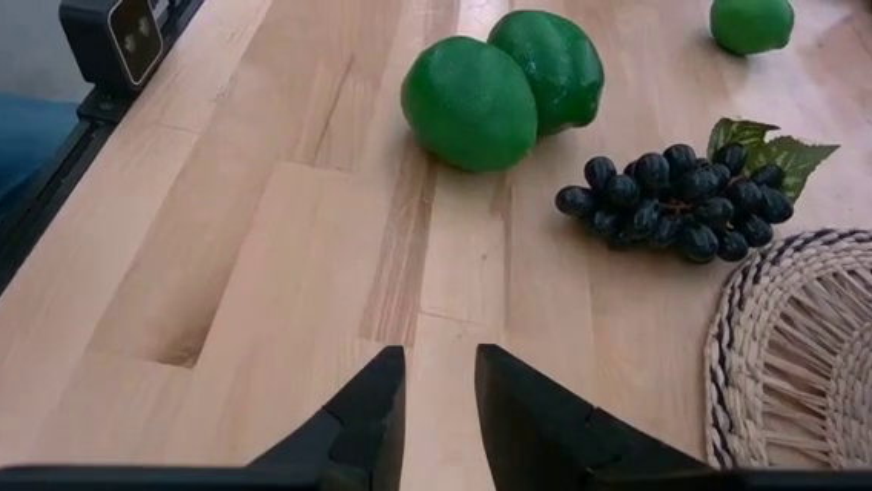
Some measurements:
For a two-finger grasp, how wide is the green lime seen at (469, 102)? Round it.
0.08 metres
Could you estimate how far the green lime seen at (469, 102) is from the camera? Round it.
0.26 metres
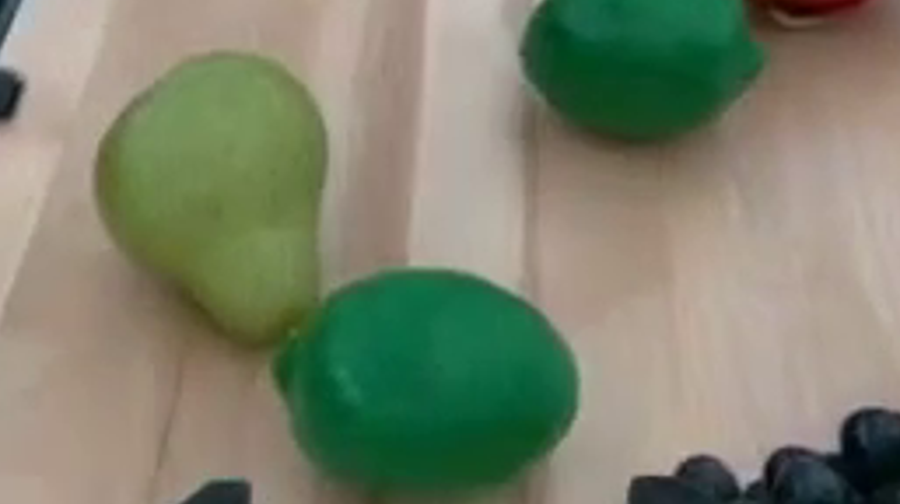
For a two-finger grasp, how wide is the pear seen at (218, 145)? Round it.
0.08 metres
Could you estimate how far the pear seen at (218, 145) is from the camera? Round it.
0.35 metres
